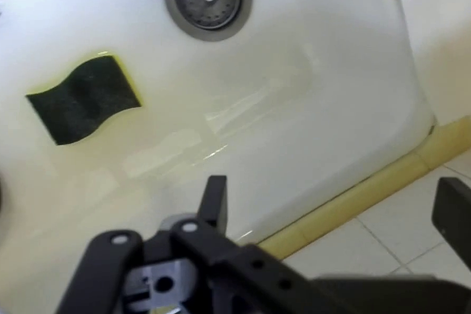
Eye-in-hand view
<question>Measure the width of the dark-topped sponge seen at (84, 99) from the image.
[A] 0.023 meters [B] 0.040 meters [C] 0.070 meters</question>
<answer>C</answer>
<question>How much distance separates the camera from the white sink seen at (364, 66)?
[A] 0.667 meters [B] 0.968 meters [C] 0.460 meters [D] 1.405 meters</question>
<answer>C</answer>
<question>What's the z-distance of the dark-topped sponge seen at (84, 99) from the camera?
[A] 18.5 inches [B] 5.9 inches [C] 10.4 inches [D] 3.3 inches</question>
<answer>A</answer>
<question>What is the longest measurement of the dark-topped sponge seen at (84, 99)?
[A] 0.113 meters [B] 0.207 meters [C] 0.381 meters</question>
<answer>A</answer>
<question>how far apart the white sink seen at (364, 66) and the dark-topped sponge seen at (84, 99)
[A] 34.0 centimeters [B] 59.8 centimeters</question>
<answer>A</answer>
